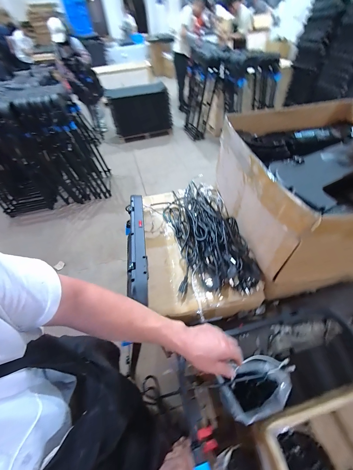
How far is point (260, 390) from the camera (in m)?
0.500
